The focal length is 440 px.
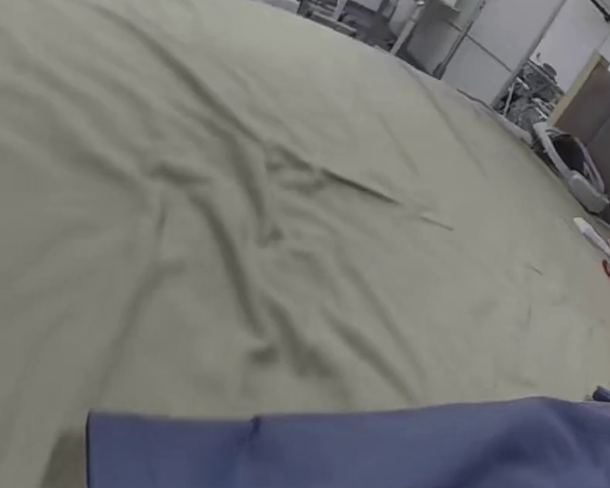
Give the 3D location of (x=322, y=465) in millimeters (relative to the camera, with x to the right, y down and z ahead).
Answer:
(11, 94, 174)

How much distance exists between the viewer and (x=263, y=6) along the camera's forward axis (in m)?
0.914

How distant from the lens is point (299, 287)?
268 millimetres

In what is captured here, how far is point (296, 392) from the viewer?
21.0 cm

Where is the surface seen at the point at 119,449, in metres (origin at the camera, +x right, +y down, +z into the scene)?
(-0.067, 0.076, 0.139)

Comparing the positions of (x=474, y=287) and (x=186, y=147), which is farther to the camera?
(x=474, y=287)

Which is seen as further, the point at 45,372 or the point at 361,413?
the point at 361,413

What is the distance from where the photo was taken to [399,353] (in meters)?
0.271

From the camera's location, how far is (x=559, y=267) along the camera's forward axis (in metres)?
0.589

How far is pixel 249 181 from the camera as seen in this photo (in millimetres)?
326

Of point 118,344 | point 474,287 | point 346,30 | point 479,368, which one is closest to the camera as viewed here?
point 118,344

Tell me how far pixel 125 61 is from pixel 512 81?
3001 mm

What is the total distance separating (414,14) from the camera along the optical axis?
153.57 inches

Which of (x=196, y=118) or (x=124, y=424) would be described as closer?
(x=124, y=424)

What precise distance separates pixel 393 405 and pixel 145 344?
0.142 m

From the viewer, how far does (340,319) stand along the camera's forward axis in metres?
0.264

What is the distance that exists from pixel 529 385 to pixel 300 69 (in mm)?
493

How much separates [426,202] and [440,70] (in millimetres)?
3683

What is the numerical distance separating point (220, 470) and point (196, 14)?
69.7cm

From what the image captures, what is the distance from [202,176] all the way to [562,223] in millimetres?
736

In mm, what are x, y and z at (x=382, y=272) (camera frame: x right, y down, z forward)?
(58, 19, 326)

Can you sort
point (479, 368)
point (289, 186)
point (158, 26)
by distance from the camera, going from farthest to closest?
point (158, 26), point (289, 186), point (479, 368)

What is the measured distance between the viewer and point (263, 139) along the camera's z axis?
386 mm
